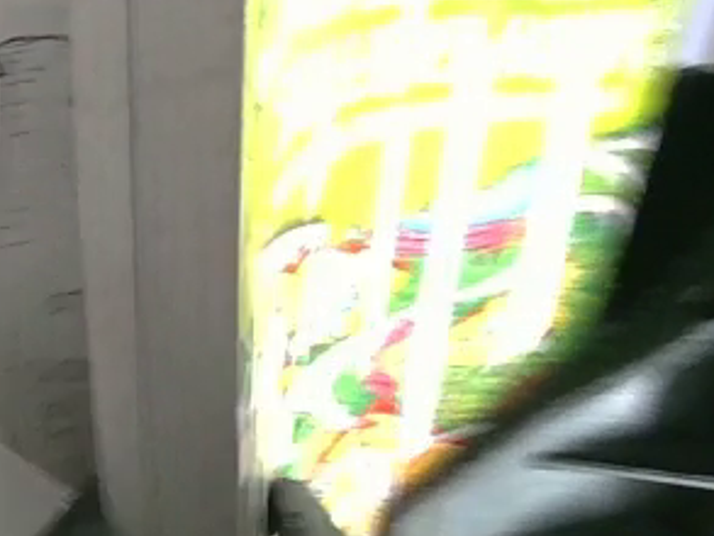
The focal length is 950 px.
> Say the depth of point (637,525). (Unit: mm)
215 millimeters
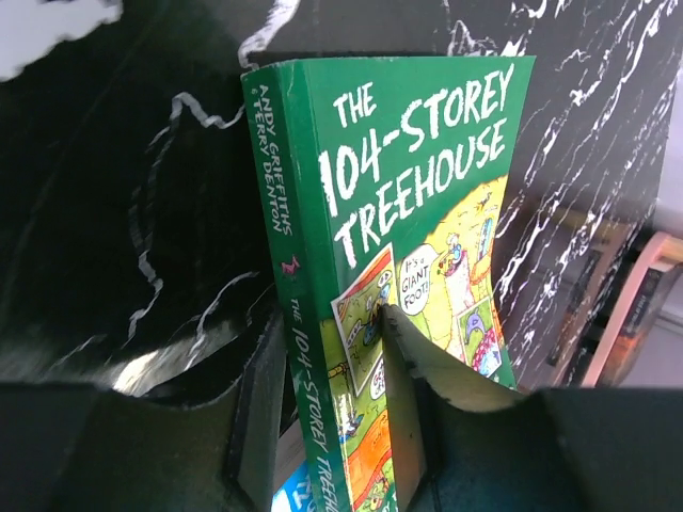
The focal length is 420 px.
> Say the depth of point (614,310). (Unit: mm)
609 millimeters
